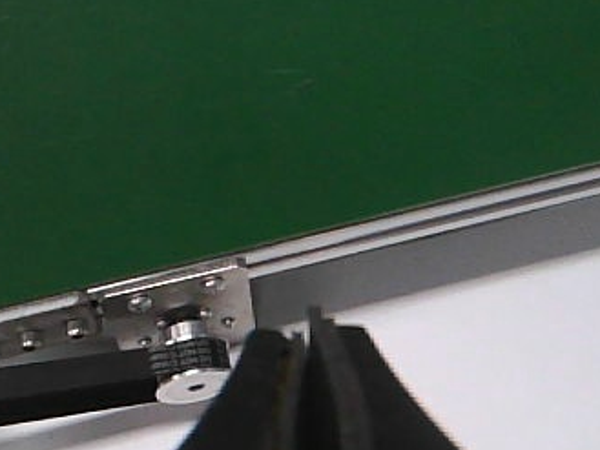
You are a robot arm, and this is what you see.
1. camera to point (471, 2) distance pls
approx. 0.339m
2. depth of point (394, 296)
approx. 0.359m
3. Who is nearer to the camera, point (247, 194) or point (566, 310)?
point (247, 194)
4. How far does the camera sit from point (553, 153)?
approx. 0.307m
5. depth from camera for point (186, 394)
approx. 0.314m
6. From where this photo was taken, how far away is point (157, 2)?
approx. 0.344m
